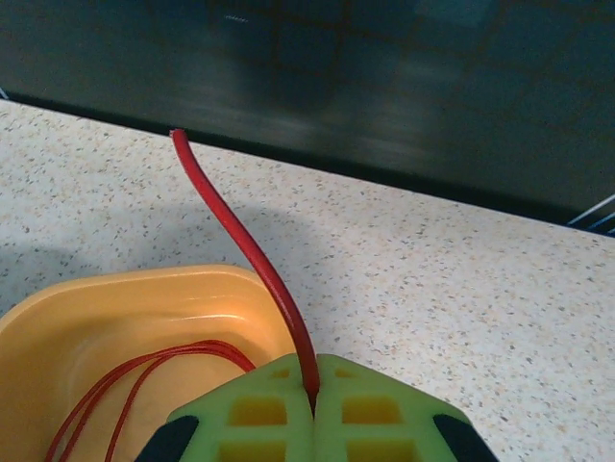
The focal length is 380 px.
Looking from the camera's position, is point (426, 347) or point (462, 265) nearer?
point (426, 347)

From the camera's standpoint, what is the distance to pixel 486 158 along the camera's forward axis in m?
0.28

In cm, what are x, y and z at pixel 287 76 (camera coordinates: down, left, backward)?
(-10.2, 1.4, -24.3)

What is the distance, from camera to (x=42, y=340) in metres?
0.21

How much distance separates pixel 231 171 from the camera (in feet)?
1.01

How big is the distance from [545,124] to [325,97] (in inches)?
5.62

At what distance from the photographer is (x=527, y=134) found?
9.75 inches

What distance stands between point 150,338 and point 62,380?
54mm

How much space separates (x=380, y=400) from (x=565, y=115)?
23.8 cm

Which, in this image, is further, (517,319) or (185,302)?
(517,319)

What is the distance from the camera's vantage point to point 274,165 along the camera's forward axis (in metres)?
0.31

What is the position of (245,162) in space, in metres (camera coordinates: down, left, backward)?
(-0.060, 0.053, -0.312)

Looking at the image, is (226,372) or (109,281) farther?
(226,372)

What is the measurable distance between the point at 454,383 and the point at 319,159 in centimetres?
19.8

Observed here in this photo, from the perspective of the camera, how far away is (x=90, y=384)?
0.23 m

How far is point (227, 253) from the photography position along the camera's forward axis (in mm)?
281

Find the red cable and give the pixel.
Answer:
(252, 252)

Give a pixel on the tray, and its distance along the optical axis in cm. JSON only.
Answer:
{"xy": [106, 332], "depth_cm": 24.2}

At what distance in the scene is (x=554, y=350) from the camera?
276 millimetres
